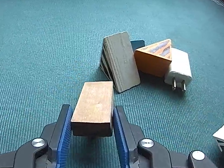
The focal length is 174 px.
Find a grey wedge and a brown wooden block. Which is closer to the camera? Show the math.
Grey wedge: pixel (120, 65), depth ≈ 17.2 cm
Brown wooden block: pixel (94, 105), depth ≈ 12.2 cm
Depths: 12.2 < 17.2
Answer: brown wooden block
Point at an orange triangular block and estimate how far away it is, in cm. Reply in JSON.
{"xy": [154, 57], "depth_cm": 17.4}
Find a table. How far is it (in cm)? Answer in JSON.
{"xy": [7, 57], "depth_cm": 19.2}
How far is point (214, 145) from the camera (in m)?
0.134
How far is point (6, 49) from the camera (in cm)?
20.1
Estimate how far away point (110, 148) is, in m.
0.134
